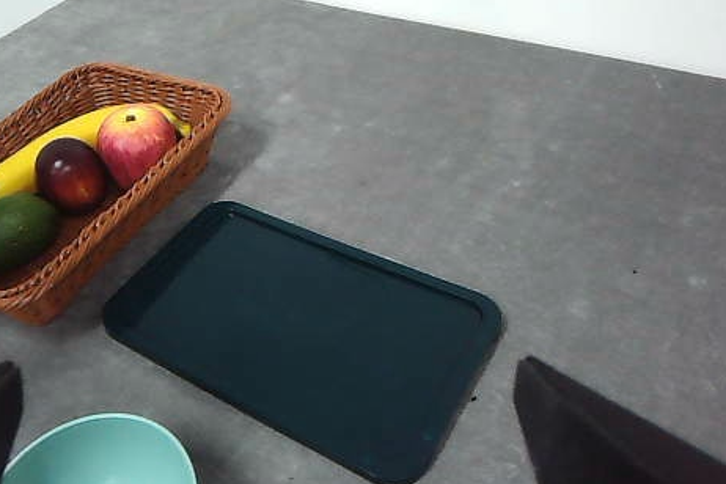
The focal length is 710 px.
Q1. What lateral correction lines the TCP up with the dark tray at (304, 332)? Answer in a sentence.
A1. In the left-right direction, the dark tray at (304, 332) is displaced from the claw by 1.0 inches right.

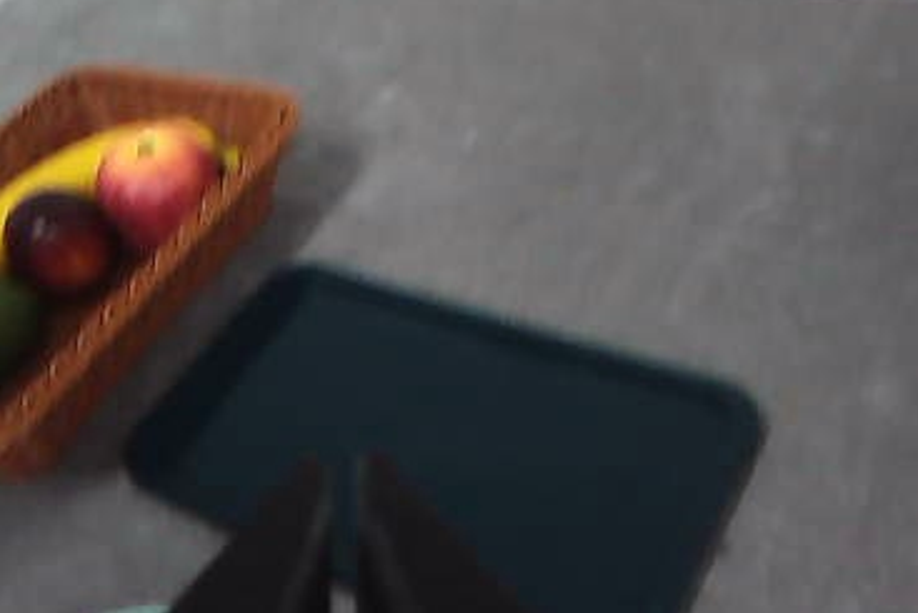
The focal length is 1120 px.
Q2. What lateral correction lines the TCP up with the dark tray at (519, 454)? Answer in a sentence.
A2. In the left-right direction, the dark tray at (519, 454) is displaced from the claw by 3.2 inches right.

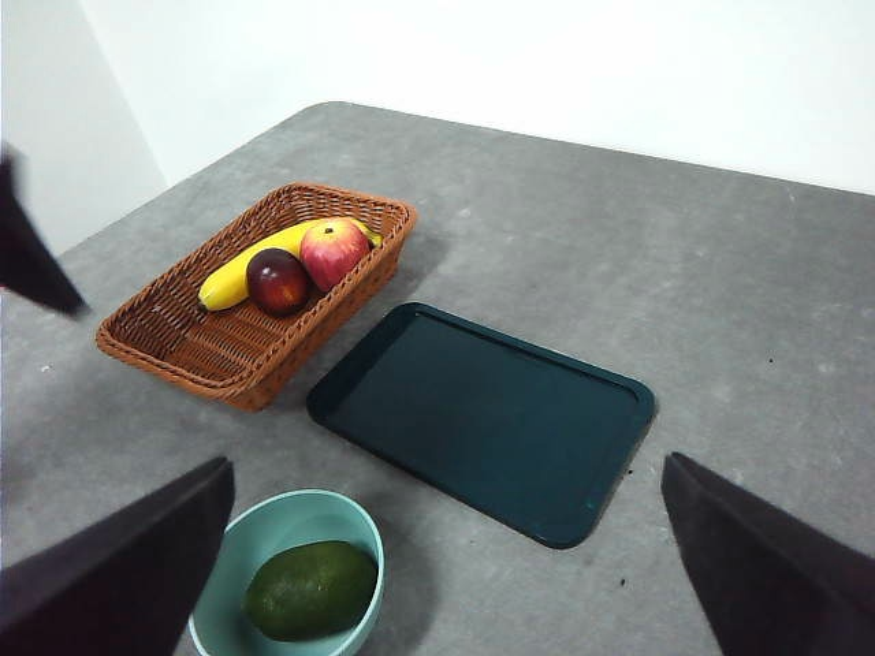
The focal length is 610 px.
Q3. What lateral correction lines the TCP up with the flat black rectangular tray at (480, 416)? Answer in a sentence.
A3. In the left-right direction, the flat black rectangular tray at (480, 416) is displaced from the claw by 1.0 inches right.

